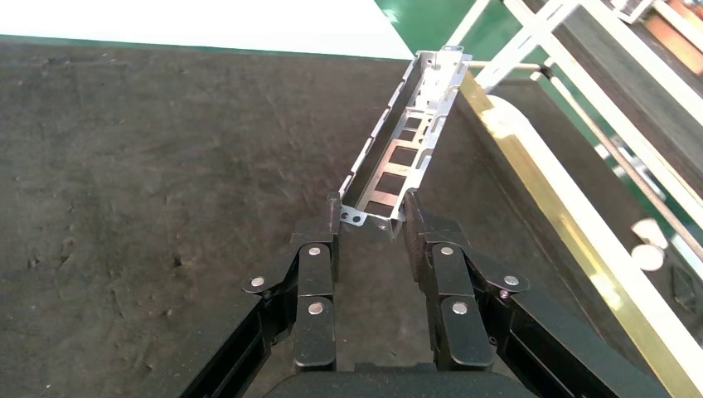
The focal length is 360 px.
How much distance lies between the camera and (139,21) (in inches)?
12.27

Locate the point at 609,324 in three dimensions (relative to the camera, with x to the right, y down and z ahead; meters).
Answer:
(0.224, 0.105, 0.311)

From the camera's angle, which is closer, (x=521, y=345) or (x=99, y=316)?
(x=521, y=345)

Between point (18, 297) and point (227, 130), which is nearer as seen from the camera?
point (18, 297)

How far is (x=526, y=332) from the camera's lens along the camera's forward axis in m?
0.095

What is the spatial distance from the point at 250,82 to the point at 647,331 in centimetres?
38.4

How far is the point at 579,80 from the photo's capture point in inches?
32.87

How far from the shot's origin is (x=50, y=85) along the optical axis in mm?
200

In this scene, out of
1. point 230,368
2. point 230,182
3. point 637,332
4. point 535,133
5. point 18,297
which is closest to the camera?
point 230,368

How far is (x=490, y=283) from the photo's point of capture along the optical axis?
0.345 ft

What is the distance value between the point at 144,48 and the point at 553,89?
169.6 cm

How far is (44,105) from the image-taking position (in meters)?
0.193

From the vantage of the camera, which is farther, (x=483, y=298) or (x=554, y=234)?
(x=554, y=234)

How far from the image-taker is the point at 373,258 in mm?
232

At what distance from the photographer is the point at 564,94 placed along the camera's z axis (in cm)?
156.7

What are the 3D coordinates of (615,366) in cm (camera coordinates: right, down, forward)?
(5.7, 3.5, 7.7)

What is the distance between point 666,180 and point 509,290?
2.935ft

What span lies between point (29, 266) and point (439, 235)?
17.4 cm

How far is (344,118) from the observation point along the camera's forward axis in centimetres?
29.1

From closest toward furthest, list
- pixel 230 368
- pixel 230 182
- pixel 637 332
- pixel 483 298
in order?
pixel 230 368, pixel 483 298, pixel 230 182, pixel 637 332

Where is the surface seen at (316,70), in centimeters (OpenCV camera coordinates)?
(-3.1, -11.4, 30.9)

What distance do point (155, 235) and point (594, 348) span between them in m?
0.187

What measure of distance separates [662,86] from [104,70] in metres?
0.976
